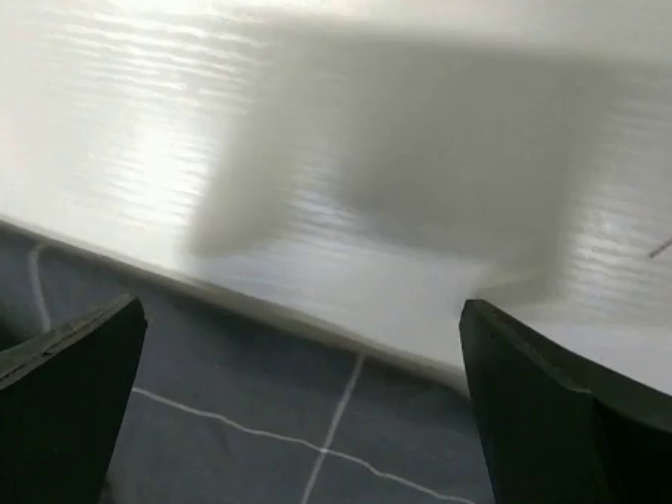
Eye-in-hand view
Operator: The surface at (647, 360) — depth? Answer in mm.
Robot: 150
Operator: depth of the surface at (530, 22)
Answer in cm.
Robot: 11.2
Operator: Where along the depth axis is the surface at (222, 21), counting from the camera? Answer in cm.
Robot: 12.3
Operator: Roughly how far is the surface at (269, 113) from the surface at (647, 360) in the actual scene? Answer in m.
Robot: 0.114
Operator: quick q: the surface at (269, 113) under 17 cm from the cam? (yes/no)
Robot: yes
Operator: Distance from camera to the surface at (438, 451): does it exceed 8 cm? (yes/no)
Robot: yes
